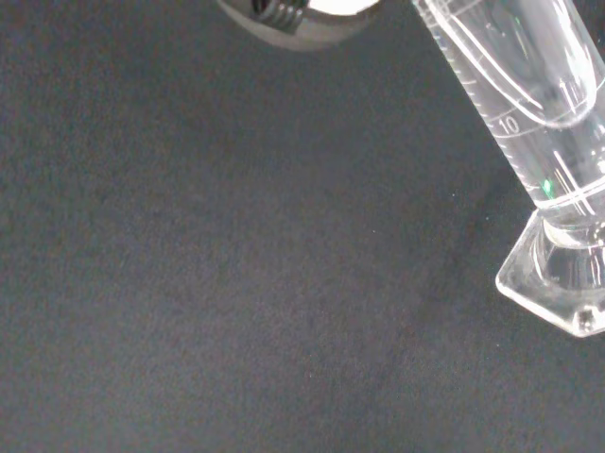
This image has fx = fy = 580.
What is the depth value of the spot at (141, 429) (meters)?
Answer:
0.297
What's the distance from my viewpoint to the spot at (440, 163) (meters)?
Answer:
0.266
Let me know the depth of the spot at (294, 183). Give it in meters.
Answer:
0.270
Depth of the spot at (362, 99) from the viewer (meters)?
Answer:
0.262
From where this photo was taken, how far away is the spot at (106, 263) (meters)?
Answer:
0.280
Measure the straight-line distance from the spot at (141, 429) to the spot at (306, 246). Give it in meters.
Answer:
0.128
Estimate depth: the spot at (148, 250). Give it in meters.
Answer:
0.278
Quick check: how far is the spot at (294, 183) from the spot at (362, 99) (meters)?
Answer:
0.049
